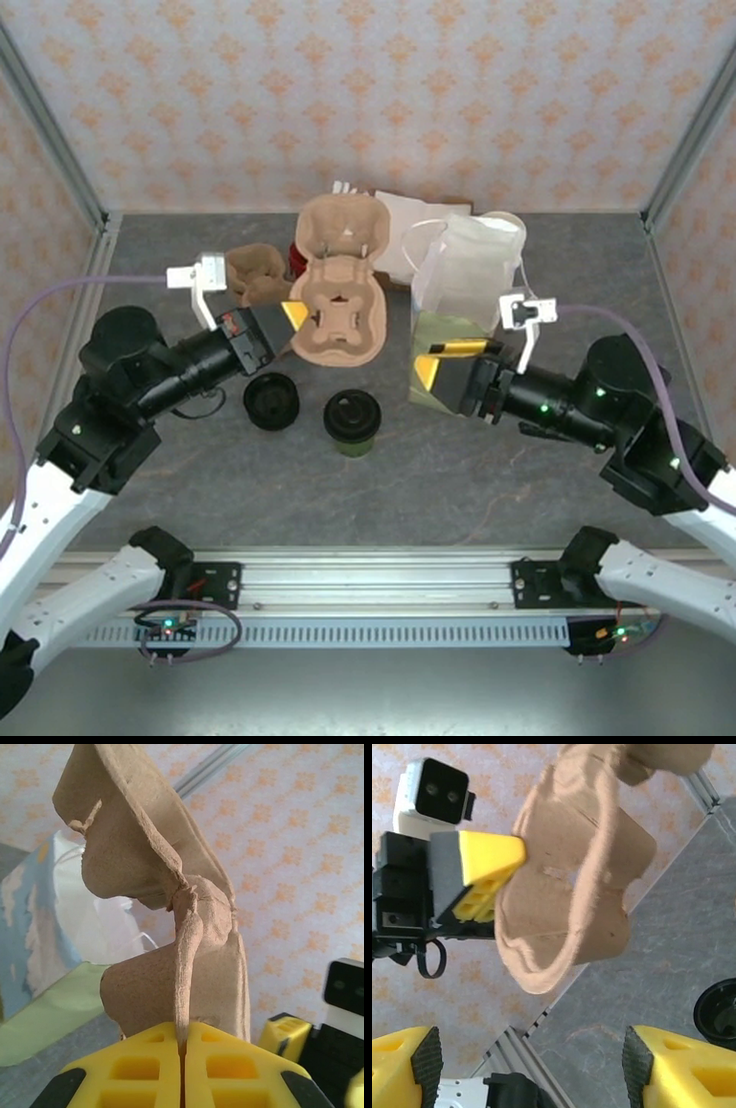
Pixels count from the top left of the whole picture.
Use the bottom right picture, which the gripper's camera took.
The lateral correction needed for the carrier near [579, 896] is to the right.
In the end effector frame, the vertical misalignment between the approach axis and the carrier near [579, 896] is 1.1 cm up.
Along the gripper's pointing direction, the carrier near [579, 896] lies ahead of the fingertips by 6.2 cm.
